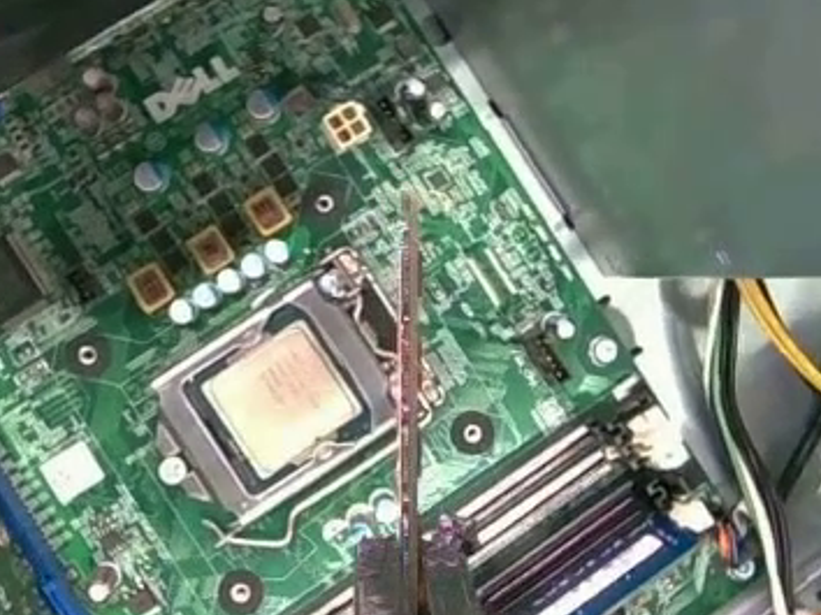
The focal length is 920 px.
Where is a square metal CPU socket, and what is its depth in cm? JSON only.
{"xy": [293, 379], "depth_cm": 24.4}
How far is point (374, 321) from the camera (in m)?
0.250
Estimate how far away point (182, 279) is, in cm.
24.8
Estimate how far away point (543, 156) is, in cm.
25.9
